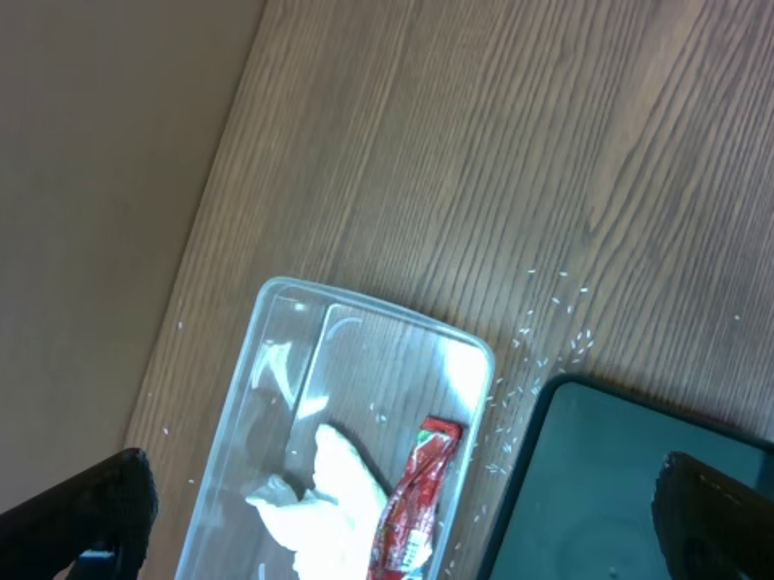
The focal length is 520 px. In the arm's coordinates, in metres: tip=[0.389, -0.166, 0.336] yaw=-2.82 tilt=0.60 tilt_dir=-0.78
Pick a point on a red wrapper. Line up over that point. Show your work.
Red wrapper: pixel (400, 550)
Spot straight below the gripper: (529, 369)
Gap right in the image ~ -0.097 m
Gap up in the image ~ -0.139 m
Image right, in the arm's axes = (cos(yaw), sin(yaw)) = (cos(-2.82), sin(-2.82)) = (-0.949, -0.316)
Image up, in the arm's axes = (-sin(yaw), cos(yaw)) = (0.316, -0.949)
Move = gap right * image right + gap up * image up = -0.097 * (-0.949, -0.316) + (-0.139) * (0.316, -0.949) = (0.048, 0.163) m
New position = tip + move = (0.389, -0.166) + (0.048, 0.163) = (0.437, -0.003) m
Length of the move = sqrt(0.048**2 + 0.163**2) = 0.170 m
Lined up before the move (within 0.02 m)? 0.170 >= 0.02, so no
